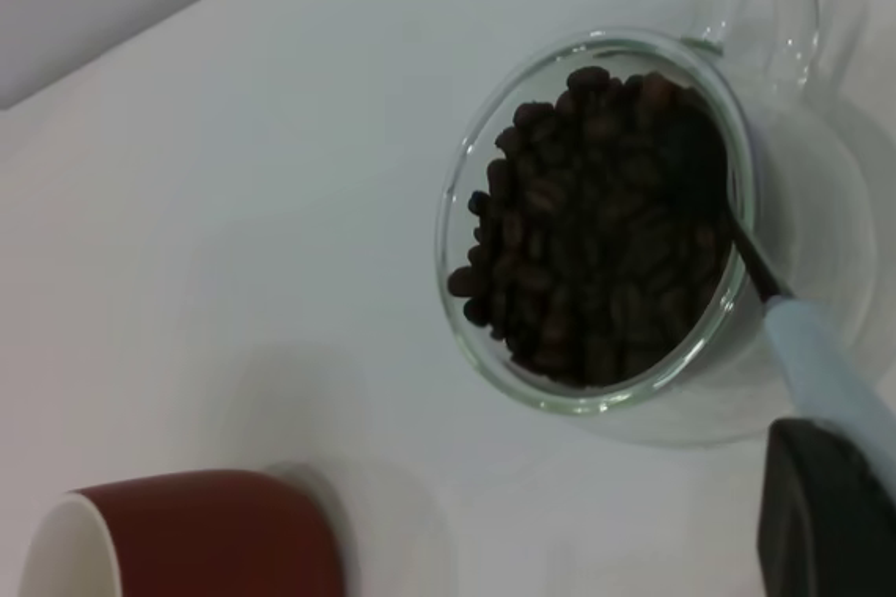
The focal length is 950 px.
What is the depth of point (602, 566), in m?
0.283
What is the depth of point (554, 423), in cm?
30.3
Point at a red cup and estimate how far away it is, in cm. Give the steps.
Position in the image: (194, 533)
Edges: (36, 533), (330, 533)
Span in pixels = 330 - 36 = 294 px
Real span: about 10.0 cm
Distance = focal length * real span / span in pixels = 950 * 10.0 / 294 = 32.3 cm
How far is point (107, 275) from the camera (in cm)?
51.4
